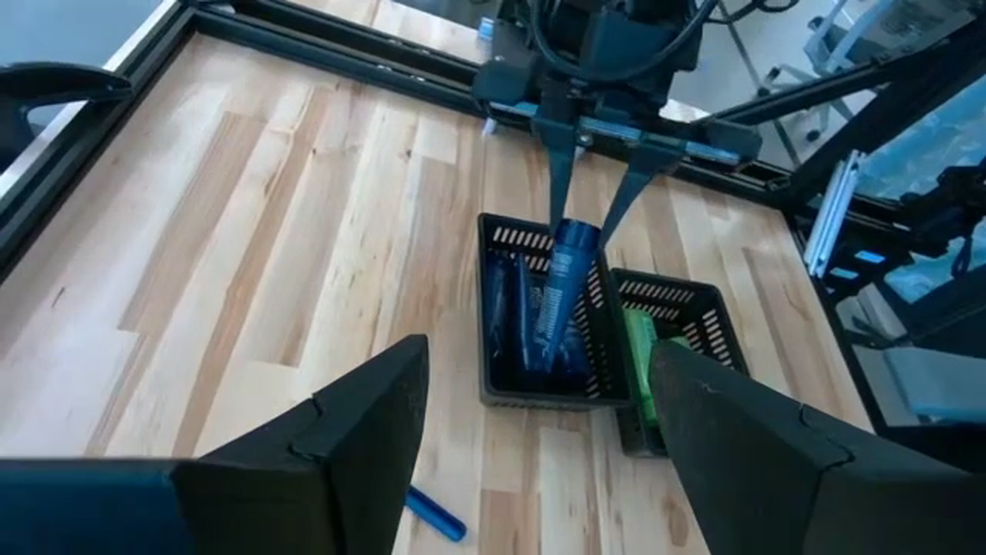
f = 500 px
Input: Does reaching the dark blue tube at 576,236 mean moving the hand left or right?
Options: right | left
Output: right
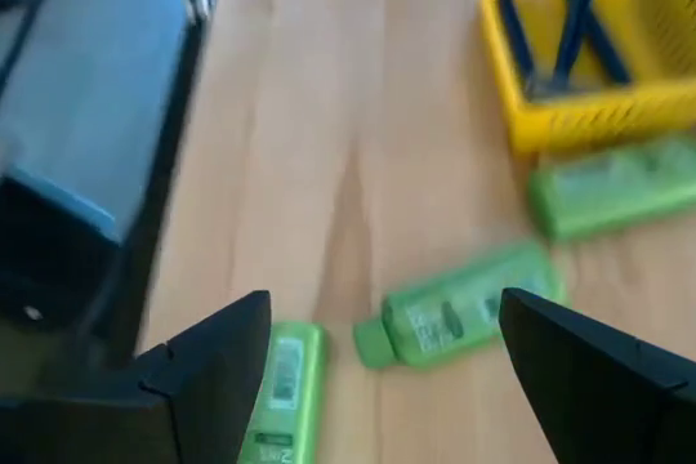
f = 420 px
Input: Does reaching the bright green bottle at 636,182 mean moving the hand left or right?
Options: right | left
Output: right
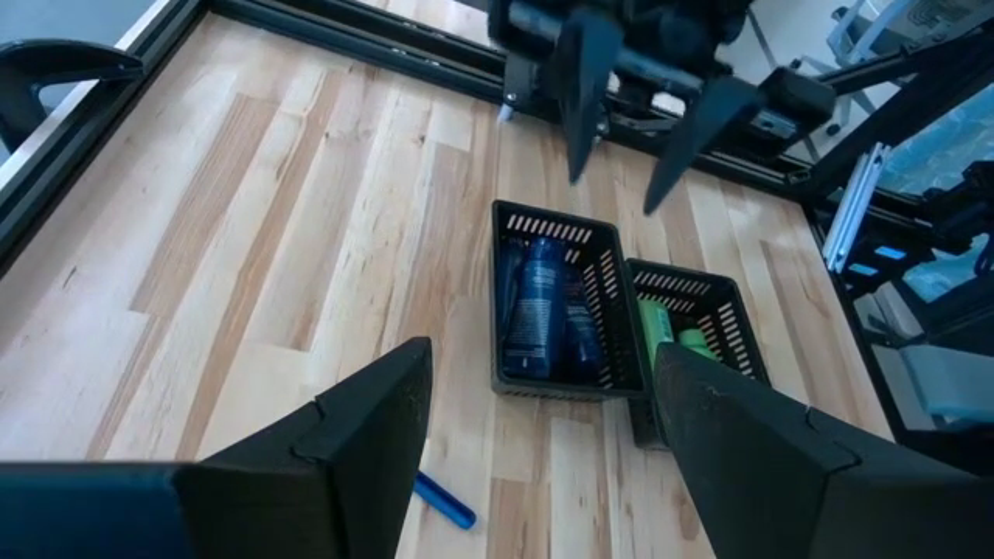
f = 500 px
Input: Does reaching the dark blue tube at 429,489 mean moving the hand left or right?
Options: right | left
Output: left
